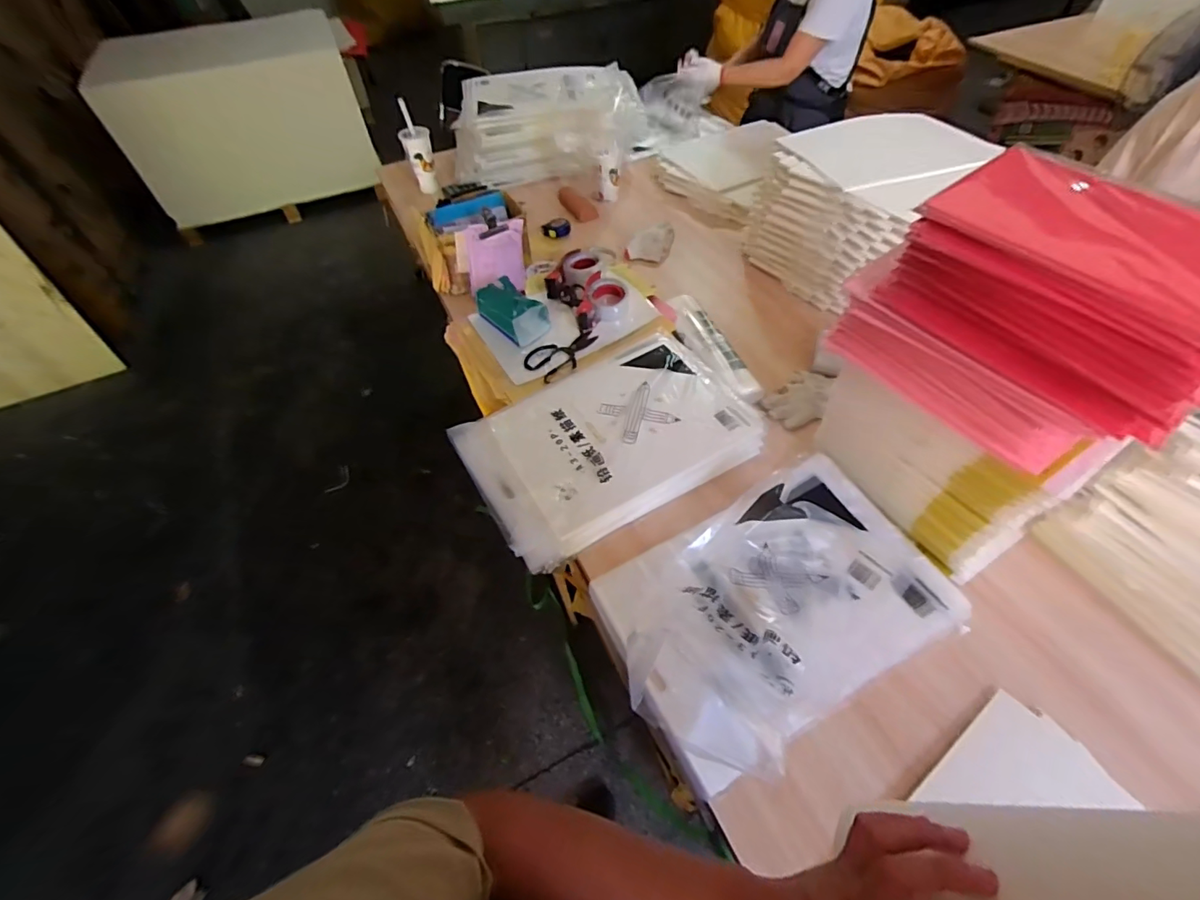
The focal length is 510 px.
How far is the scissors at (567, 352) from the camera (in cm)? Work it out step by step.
Edges: (527, 371), (597, 335)
True size parallel to the image plane ≈ 16.8 cm
Size in pixels = √((597 − 527)² + (371 − 335)²) = 79 px
Depth = focal length × true size / size in pixels = 510 × 16.8 / 79 = 108.5 cm
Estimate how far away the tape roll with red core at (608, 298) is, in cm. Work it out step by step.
Edges: (608, 279), (608, 322)
True size parallel to the image plane ≈ 9.7 cm
Size in pixels = 322 − 279 = 43 px
Depth = focal length × true size / size in pixels = 510 × 9.7 / 43 = 115.0 cm
